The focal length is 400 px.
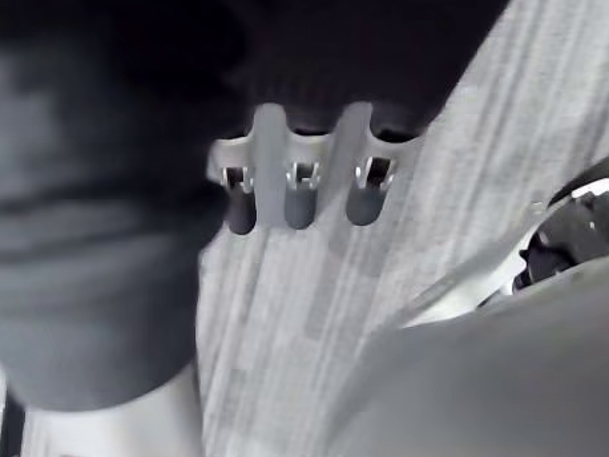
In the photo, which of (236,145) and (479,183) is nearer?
(236,145)

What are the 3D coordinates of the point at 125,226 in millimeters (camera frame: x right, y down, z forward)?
(-26, 0, 56)

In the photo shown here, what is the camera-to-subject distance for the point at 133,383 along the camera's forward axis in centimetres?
6.5

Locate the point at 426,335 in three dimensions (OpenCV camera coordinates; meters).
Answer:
(0.050, 0.045, 0.164)

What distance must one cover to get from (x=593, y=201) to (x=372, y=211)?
346 mm

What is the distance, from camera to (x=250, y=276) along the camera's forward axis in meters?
0.67

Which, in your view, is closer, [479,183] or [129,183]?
[129,183]

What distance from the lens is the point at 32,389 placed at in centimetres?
5.9

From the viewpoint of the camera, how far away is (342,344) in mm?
608

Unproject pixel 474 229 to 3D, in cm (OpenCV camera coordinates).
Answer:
(22.5, 0.3, 55.2)

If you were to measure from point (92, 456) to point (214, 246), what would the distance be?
25.49 inches

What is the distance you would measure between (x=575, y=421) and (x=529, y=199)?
1.533ft

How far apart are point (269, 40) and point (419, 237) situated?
21.04 inches

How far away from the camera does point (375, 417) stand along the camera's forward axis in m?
0.14

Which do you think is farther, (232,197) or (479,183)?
(479,183)

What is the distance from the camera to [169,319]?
0.07 meters

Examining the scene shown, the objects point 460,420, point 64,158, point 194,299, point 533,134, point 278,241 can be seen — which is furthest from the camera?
point 278,241

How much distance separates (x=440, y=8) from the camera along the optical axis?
0.08 metres

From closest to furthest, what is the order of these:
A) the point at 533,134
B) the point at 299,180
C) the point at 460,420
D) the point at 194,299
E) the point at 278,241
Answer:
1. the point at 194,299
2. the point at 460,420
3. the point at 299,180
4. the point at 533,134
5. the point at 278,241

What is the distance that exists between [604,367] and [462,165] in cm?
47.2

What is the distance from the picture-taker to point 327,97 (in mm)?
92

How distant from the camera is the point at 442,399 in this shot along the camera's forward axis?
13.7cm

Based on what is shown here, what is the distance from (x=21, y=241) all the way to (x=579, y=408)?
14.8cm
